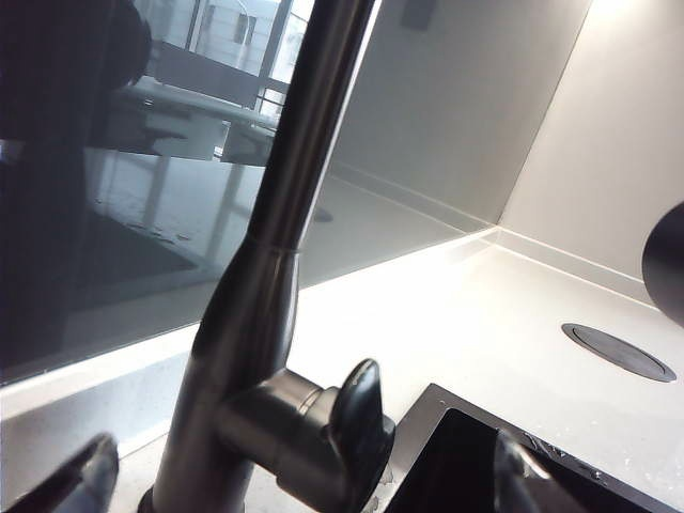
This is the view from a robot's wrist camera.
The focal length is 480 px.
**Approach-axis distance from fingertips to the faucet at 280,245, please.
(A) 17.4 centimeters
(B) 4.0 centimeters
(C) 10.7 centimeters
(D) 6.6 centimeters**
C

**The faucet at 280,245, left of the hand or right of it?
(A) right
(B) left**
B

